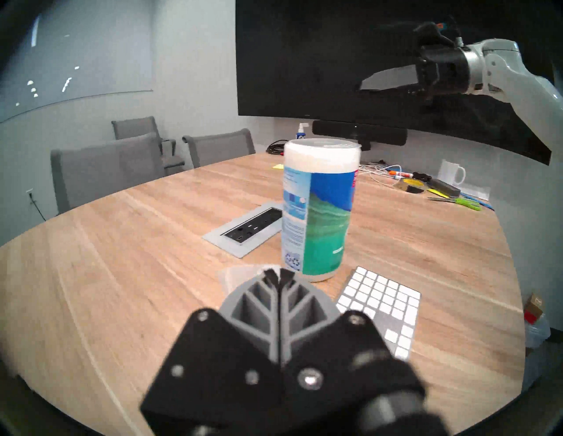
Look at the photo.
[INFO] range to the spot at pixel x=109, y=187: 0.776 meters
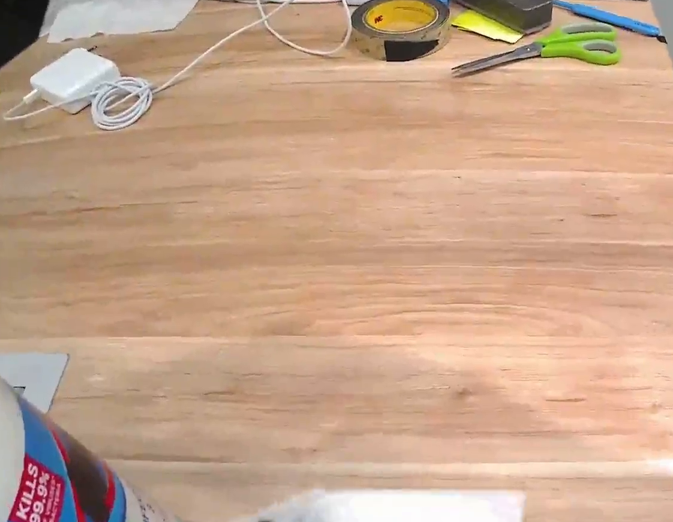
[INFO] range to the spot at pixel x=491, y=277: 0.448 meters
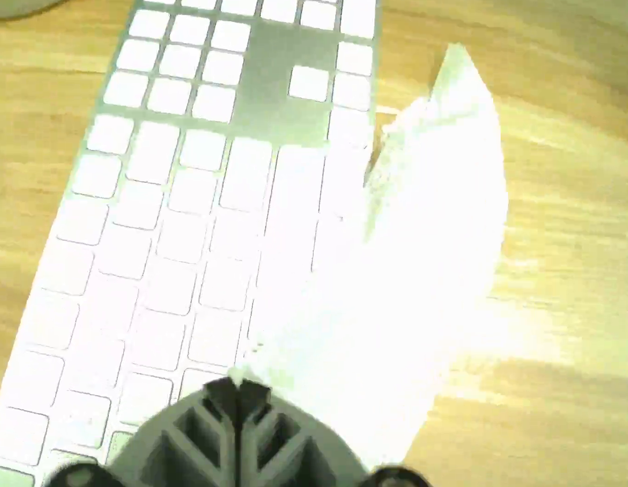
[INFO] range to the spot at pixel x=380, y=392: 0.151 meters
